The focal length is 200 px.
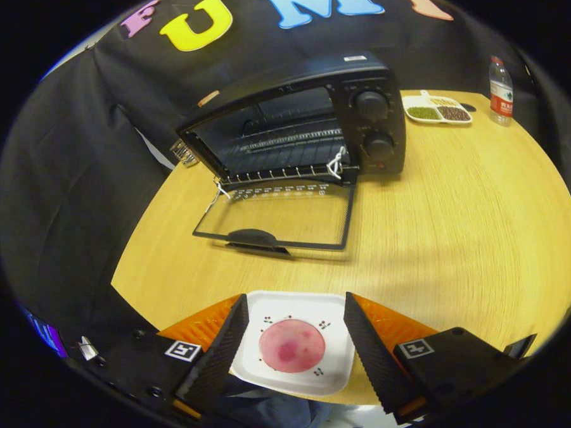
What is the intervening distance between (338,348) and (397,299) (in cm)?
9.1

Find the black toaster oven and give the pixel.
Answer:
(293, 121)

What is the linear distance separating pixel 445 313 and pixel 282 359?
19.3cm

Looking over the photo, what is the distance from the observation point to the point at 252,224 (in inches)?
13.00

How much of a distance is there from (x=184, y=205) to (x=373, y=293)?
46.6cm

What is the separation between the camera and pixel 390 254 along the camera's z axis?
217mm

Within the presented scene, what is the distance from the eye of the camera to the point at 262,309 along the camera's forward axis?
0.234 meters

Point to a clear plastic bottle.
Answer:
(500, 91)

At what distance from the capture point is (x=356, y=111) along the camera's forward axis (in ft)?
0.630

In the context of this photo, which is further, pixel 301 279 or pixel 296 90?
pixel 301 279

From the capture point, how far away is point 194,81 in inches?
22.38

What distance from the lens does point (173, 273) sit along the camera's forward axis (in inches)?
13.15

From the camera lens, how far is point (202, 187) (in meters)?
0.486

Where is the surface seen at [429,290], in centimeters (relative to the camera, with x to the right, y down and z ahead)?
(15.9, 9.9, 17.0)

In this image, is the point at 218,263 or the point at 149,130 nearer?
the point at 218,263

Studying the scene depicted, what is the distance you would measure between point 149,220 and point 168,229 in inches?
6.02

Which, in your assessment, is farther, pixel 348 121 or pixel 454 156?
pixel 454 156

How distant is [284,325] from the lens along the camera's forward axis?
20.5 centimetres

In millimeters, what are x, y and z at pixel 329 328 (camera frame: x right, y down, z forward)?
(47, 149, 191)

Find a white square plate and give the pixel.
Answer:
(274, 371)

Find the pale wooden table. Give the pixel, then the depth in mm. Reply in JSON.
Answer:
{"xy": [458, 223], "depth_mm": 195}

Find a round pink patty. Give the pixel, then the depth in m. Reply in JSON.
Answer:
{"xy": [291, 345], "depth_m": 0.182}
